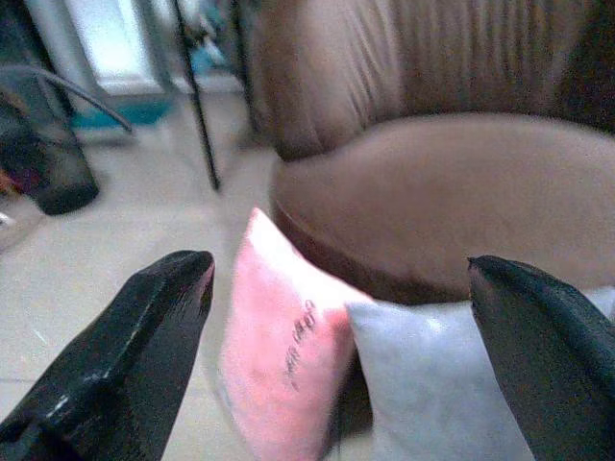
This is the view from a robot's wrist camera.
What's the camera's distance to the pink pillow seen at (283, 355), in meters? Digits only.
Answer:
0.520
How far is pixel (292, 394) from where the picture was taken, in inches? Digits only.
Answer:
21.1
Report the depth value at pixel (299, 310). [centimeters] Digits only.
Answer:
50.4
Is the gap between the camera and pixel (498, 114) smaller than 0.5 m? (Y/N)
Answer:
N
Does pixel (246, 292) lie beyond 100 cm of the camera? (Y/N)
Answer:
N
